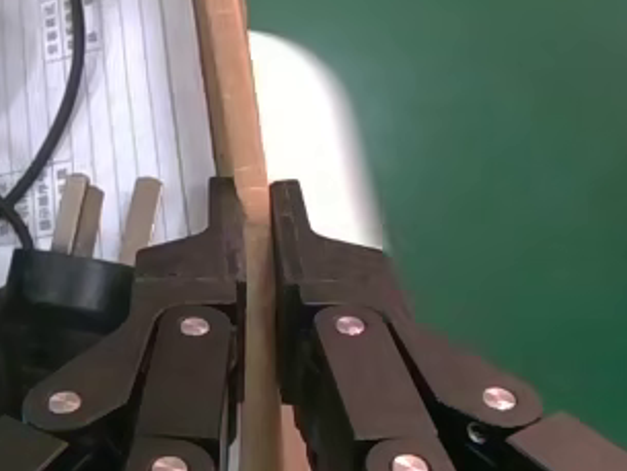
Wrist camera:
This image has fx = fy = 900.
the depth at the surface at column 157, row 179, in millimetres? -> Depth: 212 mm.
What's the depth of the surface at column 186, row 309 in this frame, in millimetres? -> The depth is 120 mm.
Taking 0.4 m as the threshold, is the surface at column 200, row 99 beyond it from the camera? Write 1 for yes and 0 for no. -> 0
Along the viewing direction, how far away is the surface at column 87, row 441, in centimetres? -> It's 9.8 cm away.
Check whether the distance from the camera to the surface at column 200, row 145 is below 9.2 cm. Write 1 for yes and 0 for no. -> 0
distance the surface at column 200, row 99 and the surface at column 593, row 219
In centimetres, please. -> About 22.0 cm.
